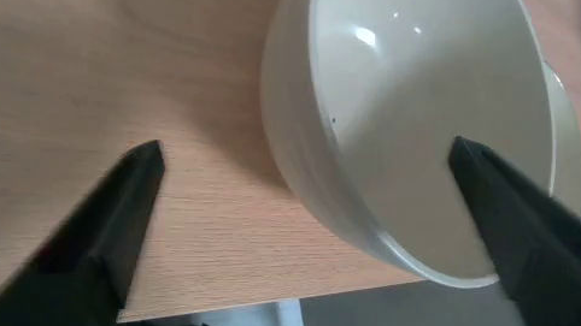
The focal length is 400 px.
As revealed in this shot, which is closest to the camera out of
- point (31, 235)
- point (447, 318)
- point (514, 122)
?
point (31, 235)

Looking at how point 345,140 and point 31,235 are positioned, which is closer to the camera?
point 31,235

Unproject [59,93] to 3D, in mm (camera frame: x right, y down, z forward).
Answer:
(-78, -24, 131)

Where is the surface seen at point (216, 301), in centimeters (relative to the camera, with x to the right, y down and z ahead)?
(-2.8, 5.2, 14.7)

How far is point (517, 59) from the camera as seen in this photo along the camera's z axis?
0.187m

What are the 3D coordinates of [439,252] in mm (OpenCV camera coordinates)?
(58, 35, 153)

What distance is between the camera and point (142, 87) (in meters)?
0.148

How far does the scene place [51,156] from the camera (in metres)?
0.125

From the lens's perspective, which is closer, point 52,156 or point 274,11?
point 52,156

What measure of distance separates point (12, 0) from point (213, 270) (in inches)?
4.60

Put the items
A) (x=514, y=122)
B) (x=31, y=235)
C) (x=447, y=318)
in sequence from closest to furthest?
(x=31, y=235) → (x=514, y=122) → (x=447, y=318)

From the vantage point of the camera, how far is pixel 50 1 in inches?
5.33

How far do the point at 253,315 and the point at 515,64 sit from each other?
993 mm

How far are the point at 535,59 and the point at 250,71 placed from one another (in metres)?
0.131

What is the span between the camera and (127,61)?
14.7 centimetres

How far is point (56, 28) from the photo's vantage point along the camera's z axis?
0.135m

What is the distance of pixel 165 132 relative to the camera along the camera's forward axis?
0.149 m

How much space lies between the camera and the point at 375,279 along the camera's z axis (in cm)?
19.8

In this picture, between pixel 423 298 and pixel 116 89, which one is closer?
pixel 116 89

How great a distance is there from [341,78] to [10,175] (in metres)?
0.145

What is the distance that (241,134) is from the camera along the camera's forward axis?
6.65 inches

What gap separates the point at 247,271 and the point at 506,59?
0.155 m

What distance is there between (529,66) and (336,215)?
5.05 inches
